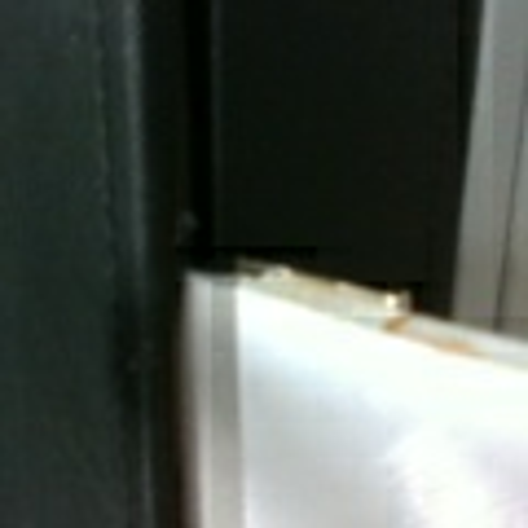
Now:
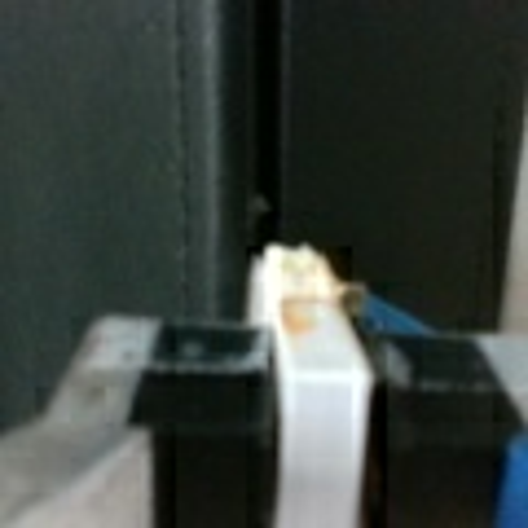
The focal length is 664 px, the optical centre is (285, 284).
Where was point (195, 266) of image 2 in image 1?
[124, 283]
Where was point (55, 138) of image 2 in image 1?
out of view
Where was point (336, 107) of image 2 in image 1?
[270, 120]
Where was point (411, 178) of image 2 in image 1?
[349, 191]
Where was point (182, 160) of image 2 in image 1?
[108, 174]
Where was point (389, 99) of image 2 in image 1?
[325, 111]
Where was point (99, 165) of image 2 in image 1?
[29, 173]
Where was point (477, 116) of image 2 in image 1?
[416, 128]
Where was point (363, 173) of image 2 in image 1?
[299, 187]
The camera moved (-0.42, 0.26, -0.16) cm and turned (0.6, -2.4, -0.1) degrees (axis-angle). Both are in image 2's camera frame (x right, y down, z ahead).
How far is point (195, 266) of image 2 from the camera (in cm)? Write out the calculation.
In image 1: (124, 283)
Lens distortion: small
Without the rotation = (124, 283) rotated by (-0.6, 2.4, 0.1) degrees = (153, 290)
Disparity in x = 153 − 195 = -42 px
Pixels from centre = 153 − 285 = -132 px
Depth = (focal length × move right − pixels from centre × move ahead) / disparity = (664 × (-0.42) − (-132) × (-0.16)) / (-42) = (-278.88 − 21.12) / (-42) = -300 / (-42) = 7.1 cm
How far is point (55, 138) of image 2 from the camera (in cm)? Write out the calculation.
In image 1: out of view, so can't triangulate
Depth by eye ≈ 10.2 cm
